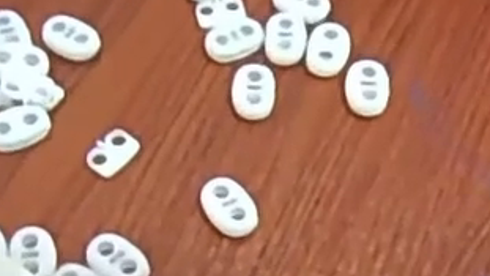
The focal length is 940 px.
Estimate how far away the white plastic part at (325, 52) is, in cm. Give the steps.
Endpoints: (328, 21), (328, 77)
Real size ~ 2.1 cm
Apparent size = 77 - 21 = 56 px
Distance from the camera = focal length * real size / apparent size = 940 * 2.1 / 56 = 35.2 cm
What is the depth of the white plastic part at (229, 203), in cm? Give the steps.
Endpoints: (228, 176), (228, 237)
Real size ~ 2.1 cm
Apparent size = 237 - 176 = 61 px
Distance from the camera = focal length * real size / apparent size = 940 * 2.1 / 61 = 32.4 cm
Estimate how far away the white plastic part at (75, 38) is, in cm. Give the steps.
Endpoints: (41, 38), (101, 38)
Real size ~ 2.2 cm
Apparent size = 101 - 41 = 60 px
Distance from the camera = focal length * real size / apparent size = 940 * 2.2 / 60 = 34.5 cm
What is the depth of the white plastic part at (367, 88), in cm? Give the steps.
Endpoints: (367, 58), (367, 118)
Real size ~ 2.1 cm
Apparent size = 118 - 58 = 60 px
Distance from the camera = focal length * real size / apparent size = 940 * 2.1 / 60 = 32.9 cm
